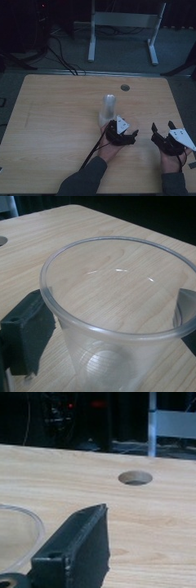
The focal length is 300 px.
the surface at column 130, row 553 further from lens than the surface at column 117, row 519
No.

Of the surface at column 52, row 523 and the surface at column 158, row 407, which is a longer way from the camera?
The surface at column 158, row 407.

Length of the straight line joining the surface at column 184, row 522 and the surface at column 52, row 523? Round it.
15 cm.

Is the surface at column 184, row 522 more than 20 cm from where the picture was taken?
Yes.

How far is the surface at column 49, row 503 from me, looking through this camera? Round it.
38 cm.

